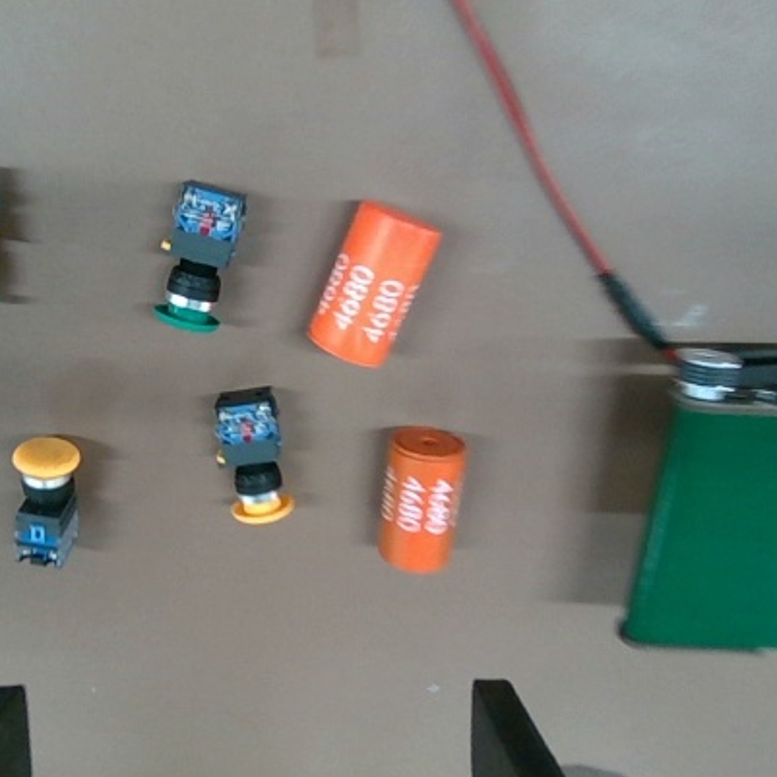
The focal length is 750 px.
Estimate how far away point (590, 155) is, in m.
0.407
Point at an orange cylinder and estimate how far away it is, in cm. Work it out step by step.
Location: (388, 250)
Opposite edges: (342, 359), (403, 214)
Span in pixels = √((403 - 342)² + (359 - 214)²) = 157 px
Physical span ≈ 8.3 cm
Distance from the camera = focal length × physical span / span in pixels = 750 × 8.3 / 157 = 39.6 cm
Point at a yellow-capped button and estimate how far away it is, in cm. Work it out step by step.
Location: (45, 456)
Opposite edges: (12, 458), (80, 458)
Span in pixels = 80 - 12 = 68 px
Physical span ≈ 4.0 cm
Distance from the camera = focal length × physical span / span in pixels = 750 × 4.0 / 68 = 44.1 cm
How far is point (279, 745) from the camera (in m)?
0.575
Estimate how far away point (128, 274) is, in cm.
44.0
